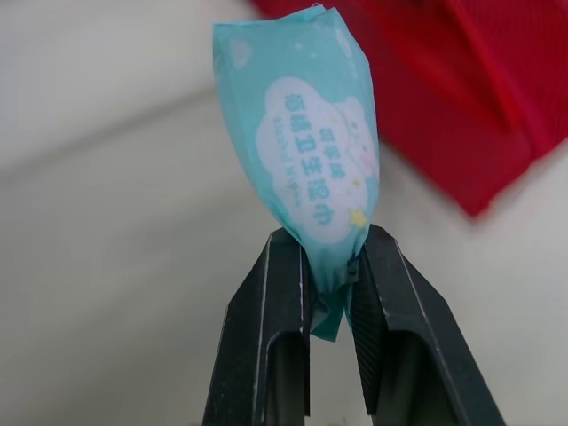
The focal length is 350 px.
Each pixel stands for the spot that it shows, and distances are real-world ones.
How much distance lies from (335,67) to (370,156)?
0.02 meters

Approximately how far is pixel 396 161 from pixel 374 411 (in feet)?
0.34

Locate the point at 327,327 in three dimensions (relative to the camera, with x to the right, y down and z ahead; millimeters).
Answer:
(9, 26, 77)

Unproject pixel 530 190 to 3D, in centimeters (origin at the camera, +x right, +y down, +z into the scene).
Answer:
(9.9, -0.9, 14.0)

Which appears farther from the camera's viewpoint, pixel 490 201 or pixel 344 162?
pixel 490 201

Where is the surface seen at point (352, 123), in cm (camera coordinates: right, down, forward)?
(1.4, -1.9, 7.3)

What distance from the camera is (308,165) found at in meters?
0.07

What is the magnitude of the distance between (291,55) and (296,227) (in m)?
0.04

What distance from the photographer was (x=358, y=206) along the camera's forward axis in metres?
0.07

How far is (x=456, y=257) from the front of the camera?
0.13 metres

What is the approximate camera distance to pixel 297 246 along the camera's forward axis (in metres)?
0.07

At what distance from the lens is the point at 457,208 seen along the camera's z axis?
0.14 metres

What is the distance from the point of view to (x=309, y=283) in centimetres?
6.8

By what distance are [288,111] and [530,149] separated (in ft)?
0.40

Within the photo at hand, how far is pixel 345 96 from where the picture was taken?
0.07 metres

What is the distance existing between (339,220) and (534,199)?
0.11 metres

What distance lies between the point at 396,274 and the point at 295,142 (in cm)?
3.2

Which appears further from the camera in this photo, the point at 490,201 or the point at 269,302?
the point at 490,201

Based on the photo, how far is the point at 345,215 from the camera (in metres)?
0.07

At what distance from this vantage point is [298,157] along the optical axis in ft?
0.23
